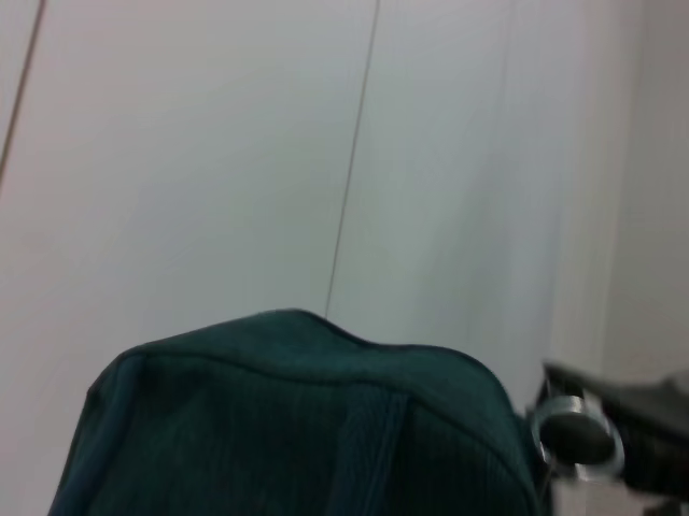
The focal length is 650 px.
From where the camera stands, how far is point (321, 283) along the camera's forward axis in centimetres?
72.7

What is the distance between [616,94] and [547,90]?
1.535ft

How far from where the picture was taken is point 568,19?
1311 mm

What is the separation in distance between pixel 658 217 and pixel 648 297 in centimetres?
19.9

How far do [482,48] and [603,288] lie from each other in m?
0.83

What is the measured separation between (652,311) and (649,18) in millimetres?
789

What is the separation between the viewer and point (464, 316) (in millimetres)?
1012

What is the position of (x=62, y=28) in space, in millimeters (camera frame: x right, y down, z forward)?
(-197, -167, 474)

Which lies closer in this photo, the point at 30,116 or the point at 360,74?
the point at 30,116

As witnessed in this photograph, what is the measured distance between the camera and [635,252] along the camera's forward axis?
163.8cm

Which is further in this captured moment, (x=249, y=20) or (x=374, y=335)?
(x=374, y=335)

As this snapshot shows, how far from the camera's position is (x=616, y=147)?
5.338 ft

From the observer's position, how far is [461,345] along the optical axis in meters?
1.01

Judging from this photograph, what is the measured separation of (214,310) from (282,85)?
23.6 cm

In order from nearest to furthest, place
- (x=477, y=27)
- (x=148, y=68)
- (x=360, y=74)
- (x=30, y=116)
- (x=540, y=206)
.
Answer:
(x=30, y=116) → (x=148, y=68) → (x=360, y=74) → (x=477, y=27) → (x=540, y=206)

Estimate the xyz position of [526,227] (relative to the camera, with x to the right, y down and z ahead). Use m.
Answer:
(0.343, -0.062, 1.194)

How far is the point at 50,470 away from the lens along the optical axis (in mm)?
485

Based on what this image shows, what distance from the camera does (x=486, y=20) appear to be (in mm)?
1016

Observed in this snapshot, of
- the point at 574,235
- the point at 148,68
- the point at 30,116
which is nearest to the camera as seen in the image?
the point at 30,116

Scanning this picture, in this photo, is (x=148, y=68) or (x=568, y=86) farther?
(x=568, y=86)

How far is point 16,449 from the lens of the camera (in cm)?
46.4

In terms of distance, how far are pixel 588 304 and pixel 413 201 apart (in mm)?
819

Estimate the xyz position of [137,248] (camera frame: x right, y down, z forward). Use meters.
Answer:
(-0.163, -0.010, 0.534)
